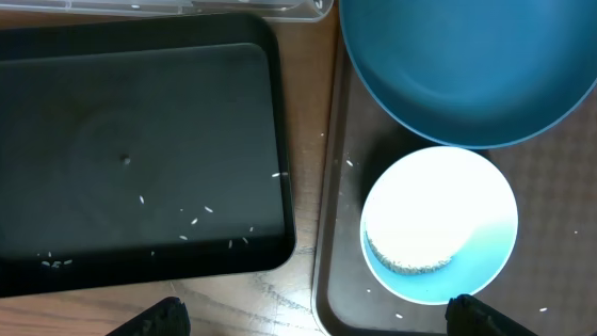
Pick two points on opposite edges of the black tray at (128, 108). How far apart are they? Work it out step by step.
True size ≈ 20.3 cm
Opposite edges: (113, 22), (134, 282)
Size in the image = √((134 − 113)² + (282 − 22)²) = 261 px
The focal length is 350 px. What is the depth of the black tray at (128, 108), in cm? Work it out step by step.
Depth = focal length × true size ÷ size in the image = 350 × 20.3 ÷ 261 = 27.2 cm
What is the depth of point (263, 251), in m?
0.30
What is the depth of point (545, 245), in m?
0.31
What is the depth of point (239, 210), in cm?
29.4
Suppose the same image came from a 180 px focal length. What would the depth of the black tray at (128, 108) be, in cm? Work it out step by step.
Depth = focal length × true size ÷ size in the image = 180 × 20.3 ÷ 261 = 14.0 cm
